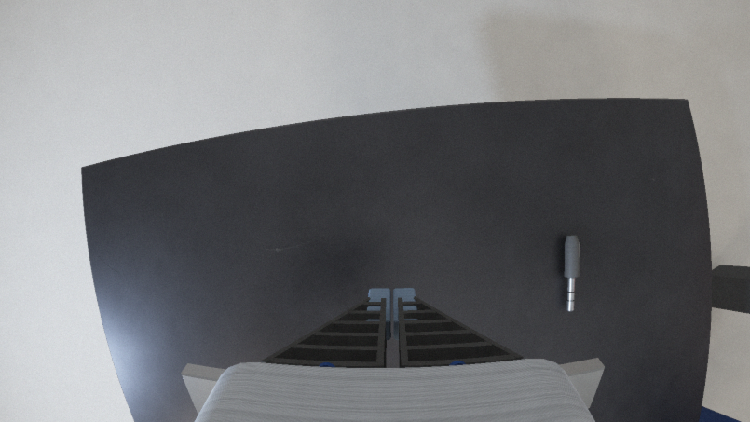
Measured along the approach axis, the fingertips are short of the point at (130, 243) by 0.065 m.
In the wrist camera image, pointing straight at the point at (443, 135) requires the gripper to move up.
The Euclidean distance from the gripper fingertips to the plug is 0.184 m.
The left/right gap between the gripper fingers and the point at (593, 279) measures 0.180 m right.
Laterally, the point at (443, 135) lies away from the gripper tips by 0.040 m right.
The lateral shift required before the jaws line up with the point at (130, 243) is 0.195 m left.
